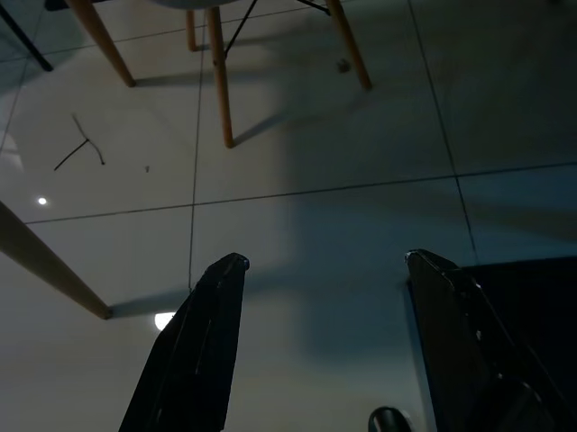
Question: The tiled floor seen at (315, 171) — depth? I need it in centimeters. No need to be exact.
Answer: 85

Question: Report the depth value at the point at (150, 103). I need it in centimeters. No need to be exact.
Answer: 100

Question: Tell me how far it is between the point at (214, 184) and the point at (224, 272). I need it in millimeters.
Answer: 785

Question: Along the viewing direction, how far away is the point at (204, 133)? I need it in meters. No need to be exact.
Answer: 0.93

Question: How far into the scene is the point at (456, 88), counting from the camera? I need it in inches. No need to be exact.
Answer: 35

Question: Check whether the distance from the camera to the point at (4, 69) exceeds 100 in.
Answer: No

